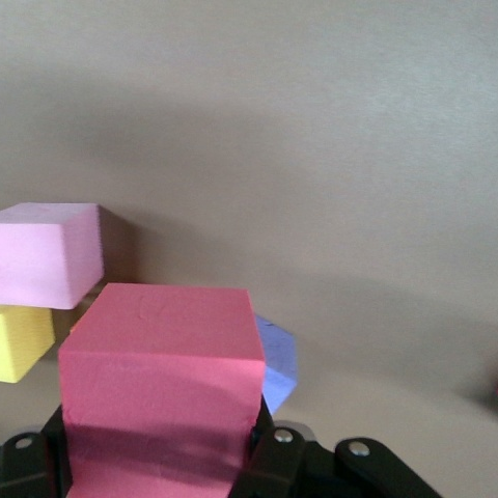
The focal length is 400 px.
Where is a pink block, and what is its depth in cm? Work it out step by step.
Position in the image: (161, 362)
Edges: (61, 390), (260, 390)
Apparent size = 260 - 61 = 199 px
True size ≈ 5.8 cm
Distance = focal length * true size / apparent size = 400 * 5.8 / 199 = 11.7 cm
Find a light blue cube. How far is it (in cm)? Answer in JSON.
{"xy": [280, 379], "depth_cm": 25.2}
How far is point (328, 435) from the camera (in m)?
0.331
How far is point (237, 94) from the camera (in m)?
0.258
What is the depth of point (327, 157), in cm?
26.1
